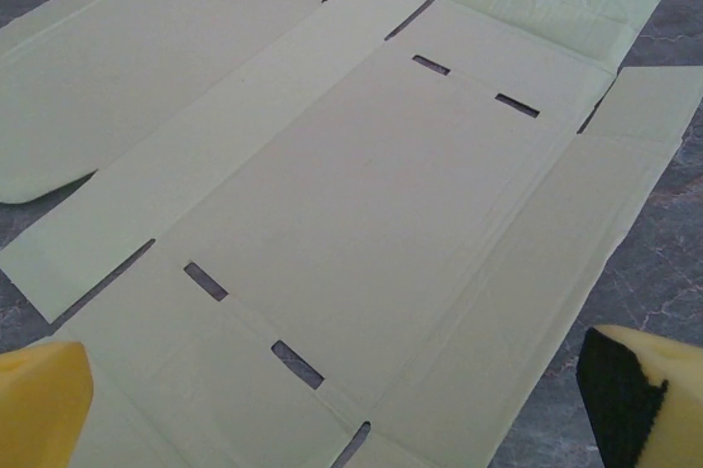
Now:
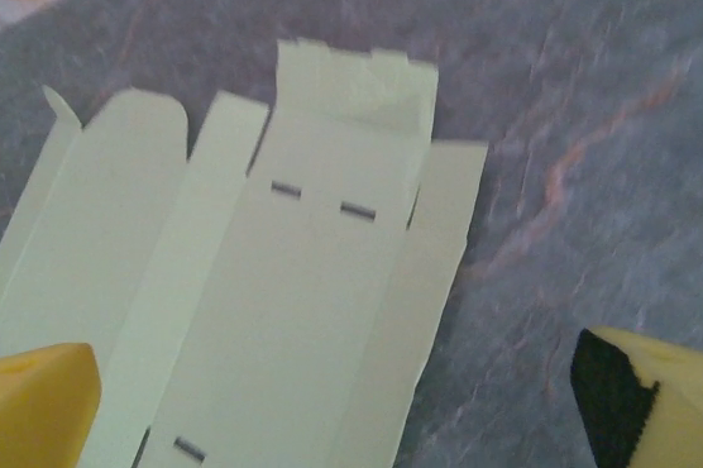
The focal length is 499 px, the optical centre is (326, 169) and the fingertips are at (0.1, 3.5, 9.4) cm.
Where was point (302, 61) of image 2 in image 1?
out of view
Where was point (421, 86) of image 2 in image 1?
[632, 11]
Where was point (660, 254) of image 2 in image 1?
out of view
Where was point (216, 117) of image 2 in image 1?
out of view
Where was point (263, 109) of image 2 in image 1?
out of view
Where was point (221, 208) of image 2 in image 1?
[345, 56]
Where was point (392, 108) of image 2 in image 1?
[585, 26]
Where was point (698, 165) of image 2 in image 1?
out of view
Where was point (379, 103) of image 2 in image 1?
[572, 18]
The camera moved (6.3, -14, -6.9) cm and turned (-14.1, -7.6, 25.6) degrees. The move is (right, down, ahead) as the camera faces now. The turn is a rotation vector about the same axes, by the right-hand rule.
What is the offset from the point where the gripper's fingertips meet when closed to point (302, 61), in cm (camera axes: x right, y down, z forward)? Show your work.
In image 1: out of view, so can't triangulate
Depth by eye ≈ 27.4 cm
Right of the camera = (x - centre x) · depth / focal length = (302 - 326) · 27.4 / 499 = -1.3 cm
Down from the camera = (y - centre y) · depth / focal length = (61 - 169) · 27.4 / 499 = -5.9 cm
Offset = (right, down, depth) - fingertips = (-1.3, -5.9, 27.4) - (0.1, 3.5, 9.4) = (-1.4, -9.4, 18.0) cm
If I closed now, would that point be between the fingertips? no
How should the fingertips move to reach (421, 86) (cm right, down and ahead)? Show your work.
In image 1: (632, 11)
Lens distortion: small
Corrected for the turn = (632, 11) rotated by (14.1, 7.6, -25.6) degrees = (631, -334)
Disparity in y = -334 - 86 = -420 px
Pixels from centre = -334 - 169 = -503 px
Depth = (focal length · move down - pixels from centre · move ahead) / disparity = (499 · (-14) - (-503) · (-6.9)) / (-420) = (-6986 - 3470.7) / (-420) = -10456.7 / (-420) = 24.9 cm
Right of the camera = (x - centre x) · depth / focal length = (421 - 326) · 24.9 / 499 = 4.7 cm
Down from the camera = (y - centre y) · depth / focal length = (86 - 169) · 24.9 / 499 = -4.1 cm
Offset = (right, down, depth) - fingertips = (4.7, -4.1, 24.9) - (0.1, 3.5, 9.4) = (4.6, -7.6, 15.5) cm
If I closed now, would that point be between the fingertips? no
